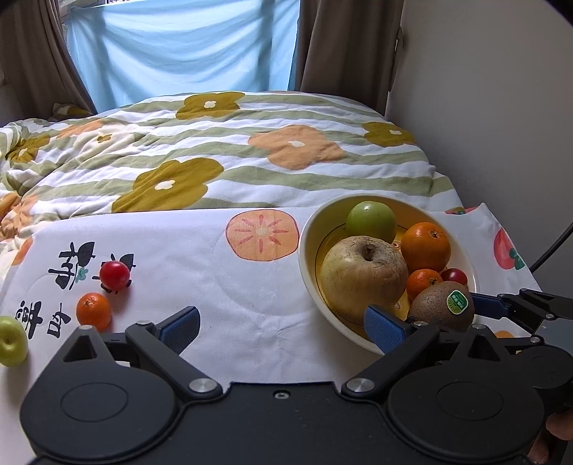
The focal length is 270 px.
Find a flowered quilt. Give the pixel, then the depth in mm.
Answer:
(215,150), 707 mm

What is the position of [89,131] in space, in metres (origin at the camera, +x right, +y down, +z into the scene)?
(-0.750, -0.457, 0.766)

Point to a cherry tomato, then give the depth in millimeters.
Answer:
(115, 274), 221 millimeters

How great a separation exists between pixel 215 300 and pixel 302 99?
1.02 meters

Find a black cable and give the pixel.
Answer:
(552, 247)

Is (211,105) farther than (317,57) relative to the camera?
No

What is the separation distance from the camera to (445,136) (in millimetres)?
855

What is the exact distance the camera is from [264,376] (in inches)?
7.70

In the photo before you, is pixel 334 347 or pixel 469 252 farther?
pixel 469 252

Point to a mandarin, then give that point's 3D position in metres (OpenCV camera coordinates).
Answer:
(93,310), at (-0.166, 0.055, 0.189)

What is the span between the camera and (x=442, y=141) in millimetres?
876

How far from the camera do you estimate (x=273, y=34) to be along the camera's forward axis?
41.97 inches

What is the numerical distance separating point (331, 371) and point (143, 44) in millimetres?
1589

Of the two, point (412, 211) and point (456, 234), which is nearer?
point (412, 211)

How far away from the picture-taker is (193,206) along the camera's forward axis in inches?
21.24

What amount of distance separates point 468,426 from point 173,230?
30.6 cm

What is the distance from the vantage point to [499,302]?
158 mm

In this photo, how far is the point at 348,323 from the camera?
202mm

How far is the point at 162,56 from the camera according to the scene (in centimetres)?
103.4

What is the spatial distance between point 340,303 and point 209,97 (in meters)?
1.10

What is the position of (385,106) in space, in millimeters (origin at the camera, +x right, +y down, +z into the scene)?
(557, -766, 1213)

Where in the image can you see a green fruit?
[13, 340]
